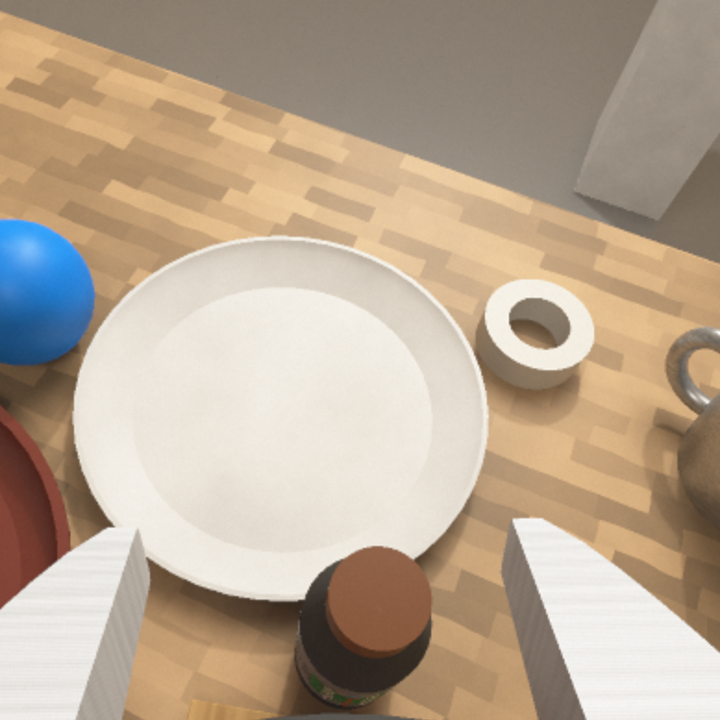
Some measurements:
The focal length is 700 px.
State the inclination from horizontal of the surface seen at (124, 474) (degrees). 28 deg.
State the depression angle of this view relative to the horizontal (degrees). 57 deg.
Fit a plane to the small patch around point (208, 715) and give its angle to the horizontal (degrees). 0 deg.
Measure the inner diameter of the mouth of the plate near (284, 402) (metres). 0.189 meters.
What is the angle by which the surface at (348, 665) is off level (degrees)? 68 deg.
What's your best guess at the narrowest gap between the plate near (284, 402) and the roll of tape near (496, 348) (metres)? 0.011 meters.
